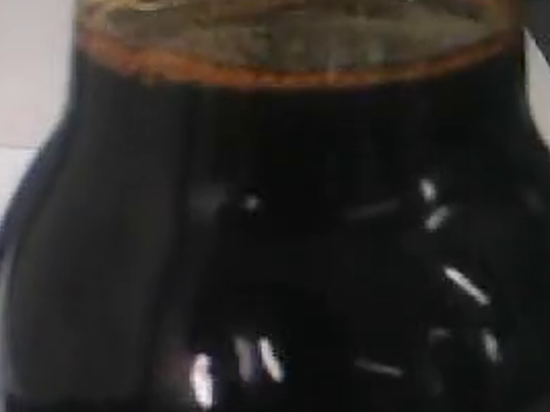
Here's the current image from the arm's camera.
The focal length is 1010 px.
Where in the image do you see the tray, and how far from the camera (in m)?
not visible
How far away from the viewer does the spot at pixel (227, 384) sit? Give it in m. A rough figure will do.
approximately 0.08 metres
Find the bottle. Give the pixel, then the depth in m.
(295, 386), 0.08 metres
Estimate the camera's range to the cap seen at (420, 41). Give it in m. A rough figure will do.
cap not visible
